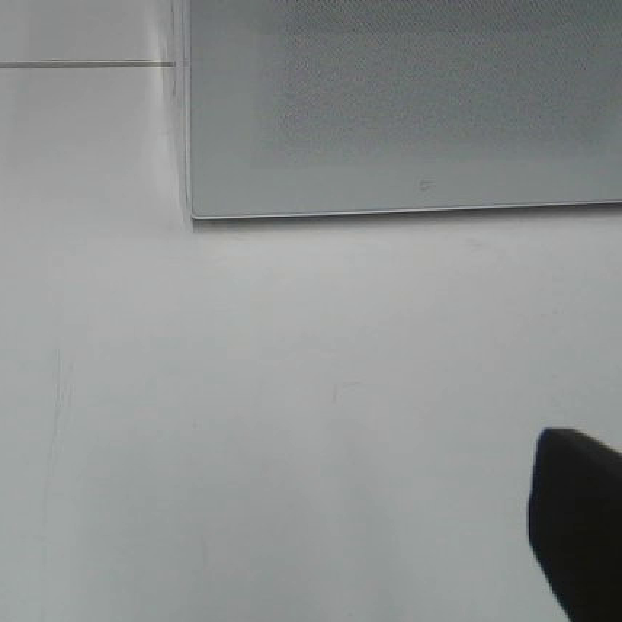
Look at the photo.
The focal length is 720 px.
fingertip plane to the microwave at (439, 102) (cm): 38.6
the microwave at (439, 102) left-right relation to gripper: right
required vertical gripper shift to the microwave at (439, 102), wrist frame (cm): up: 3.6
